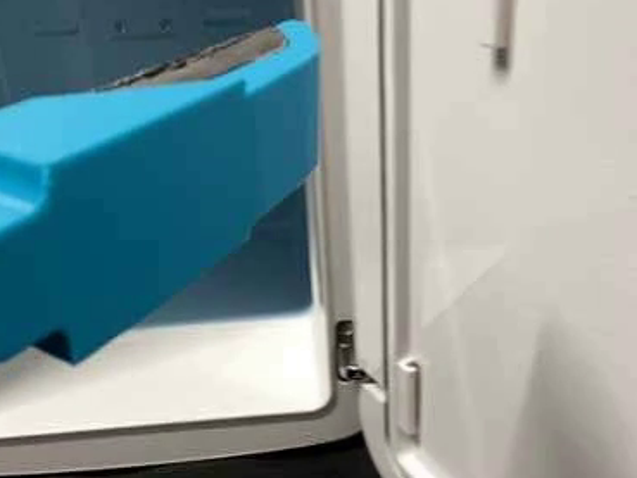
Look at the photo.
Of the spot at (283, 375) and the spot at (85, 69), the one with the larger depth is the spot at (85, 69).
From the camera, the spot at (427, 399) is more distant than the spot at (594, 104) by 12.0cm.
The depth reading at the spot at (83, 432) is 38.1cm.
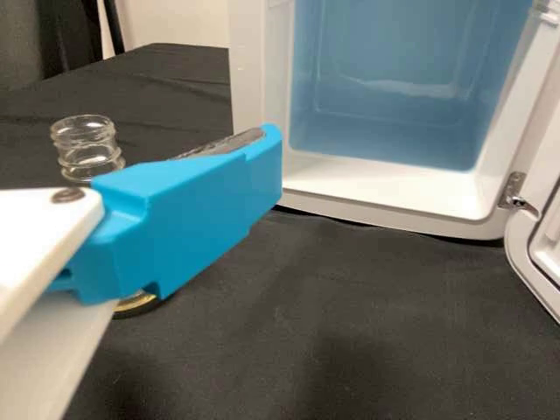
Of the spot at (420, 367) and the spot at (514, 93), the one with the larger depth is the spot at (514, 93).
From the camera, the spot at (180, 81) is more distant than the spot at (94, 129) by 53.5cm.
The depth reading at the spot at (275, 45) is 34.4cm.
